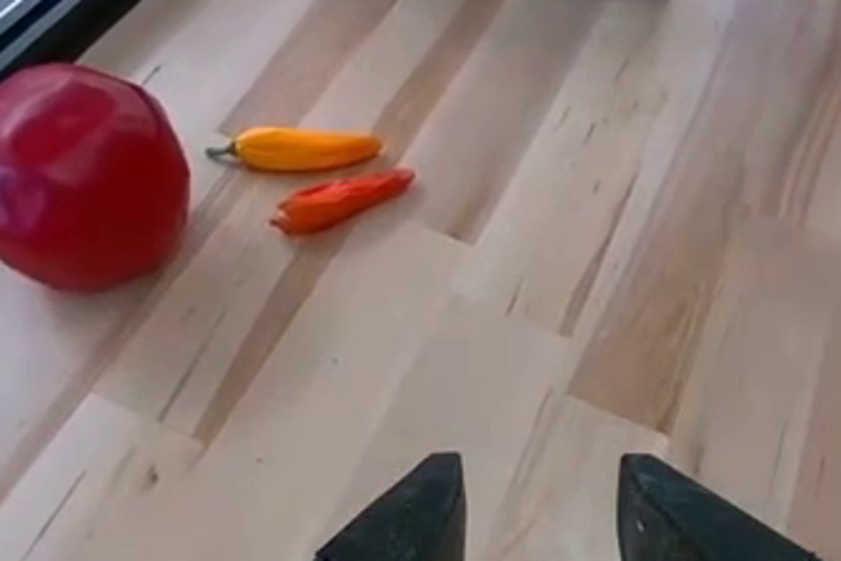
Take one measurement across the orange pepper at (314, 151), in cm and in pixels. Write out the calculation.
Physical size ≈ 5.8 cm
Edge pixels: (221, 147), (374, 154)
Size in the image = √((374 − 221)² + (154 − 147)²) = 153 px
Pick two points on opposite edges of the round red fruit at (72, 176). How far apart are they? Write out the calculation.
Physical size ≈ 7.1 cm
Edge pixels: (72, 63), (72, 291)
Size in the image = 291 − 63 = 228 px
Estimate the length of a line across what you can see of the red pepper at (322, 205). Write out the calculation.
Physical size ≈ 5.7 cm
Edge pixels: (273, 220), (415, 180)
Size in the image = √((415 − 273)² + (220 − 180)²) = 148 px
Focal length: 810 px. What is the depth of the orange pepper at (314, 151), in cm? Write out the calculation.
Depth = focal length × physical size / size in the image = 810 × 5.8 / 153 = 30.7 cm
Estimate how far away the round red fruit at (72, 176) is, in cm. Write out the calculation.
Depth = focal length × physical size / size in the image = 810 × 7.1 / 228 = 25.2 cm
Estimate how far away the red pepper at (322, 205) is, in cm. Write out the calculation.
Depth = focal length × physical size / size in the image = 810 × 5.7 / 148 = 31.2 cm
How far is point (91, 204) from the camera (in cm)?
24.2
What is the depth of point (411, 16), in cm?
37.0
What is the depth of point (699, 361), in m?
0.29
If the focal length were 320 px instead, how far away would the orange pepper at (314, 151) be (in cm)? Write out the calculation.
Depth = focal length × physical size / size in the image = 320 × 5.8 / 153 = 12.1 cm
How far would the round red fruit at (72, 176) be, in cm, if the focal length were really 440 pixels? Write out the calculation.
Depth = focal length × physical size / size in the image = 440 × 7.1 / 228 = 13.7 cm
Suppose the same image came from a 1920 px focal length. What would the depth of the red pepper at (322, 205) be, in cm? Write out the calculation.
Depth = focal length × physical size / size in the image = 1920 × 5.7 / 148 = 73.9 cm
